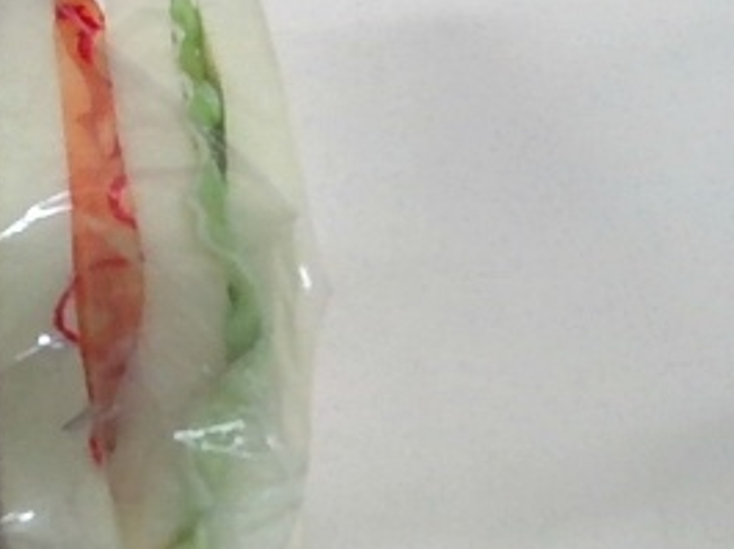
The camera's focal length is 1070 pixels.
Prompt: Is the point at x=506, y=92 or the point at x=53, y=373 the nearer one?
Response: It's the point at x=53, y=373.

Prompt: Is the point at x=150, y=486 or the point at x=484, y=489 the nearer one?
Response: It's the point at x=150, y=486.

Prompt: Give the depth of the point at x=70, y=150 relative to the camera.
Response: Its depth is about 170 mm.

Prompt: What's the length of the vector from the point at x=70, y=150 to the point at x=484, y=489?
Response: approx 192 mm

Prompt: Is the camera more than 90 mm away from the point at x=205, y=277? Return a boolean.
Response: true

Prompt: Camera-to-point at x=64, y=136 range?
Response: Estimated at 172 mm.

